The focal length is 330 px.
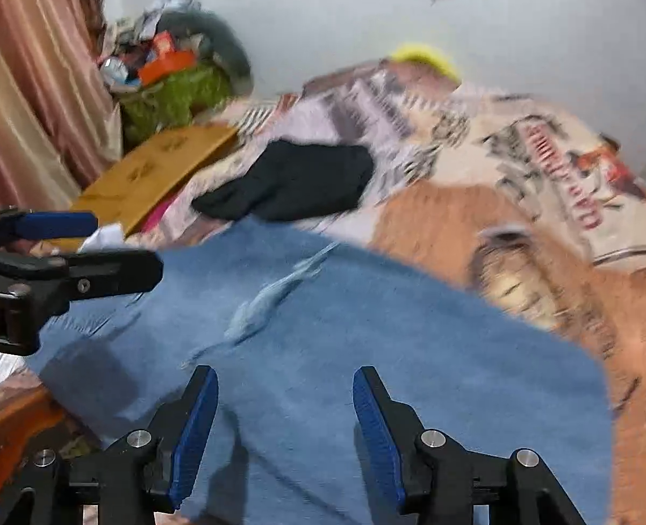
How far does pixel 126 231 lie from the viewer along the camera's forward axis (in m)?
0.53

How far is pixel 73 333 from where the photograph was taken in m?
0.24

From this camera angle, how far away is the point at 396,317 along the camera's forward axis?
195mm

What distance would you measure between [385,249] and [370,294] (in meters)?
0.08

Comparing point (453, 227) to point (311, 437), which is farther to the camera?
point (453, 227)

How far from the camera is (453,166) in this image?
1.220 feet

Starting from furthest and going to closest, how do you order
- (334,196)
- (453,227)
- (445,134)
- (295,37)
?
1. (295,37)
2. (445,134)
3. (334,196)
4. (453,227)

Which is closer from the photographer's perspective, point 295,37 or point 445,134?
point 445,134

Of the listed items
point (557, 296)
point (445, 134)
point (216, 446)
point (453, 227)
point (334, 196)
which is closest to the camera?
point (216, 446)

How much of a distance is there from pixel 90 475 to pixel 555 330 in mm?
303

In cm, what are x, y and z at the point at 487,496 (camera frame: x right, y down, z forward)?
(4.3, 5.5, 5.9)

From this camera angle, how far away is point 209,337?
19.9cm

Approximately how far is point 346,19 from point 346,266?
148.0cm

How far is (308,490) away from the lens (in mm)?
119

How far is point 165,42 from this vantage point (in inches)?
45.88

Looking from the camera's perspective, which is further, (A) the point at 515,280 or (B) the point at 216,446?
(A) the point at 515,280

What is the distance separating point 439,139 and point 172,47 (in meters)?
1.36

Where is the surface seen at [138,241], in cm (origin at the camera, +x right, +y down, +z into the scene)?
(-26.0, -3.6, 41.8)

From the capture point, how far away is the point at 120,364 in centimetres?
19.2

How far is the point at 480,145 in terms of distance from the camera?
1.424 feet

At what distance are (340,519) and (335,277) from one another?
0.15m

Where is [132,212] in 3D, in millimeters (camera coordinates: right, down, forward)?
(-374, -108, 577)

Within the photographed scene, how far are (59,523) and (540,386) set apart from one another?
22.0cm
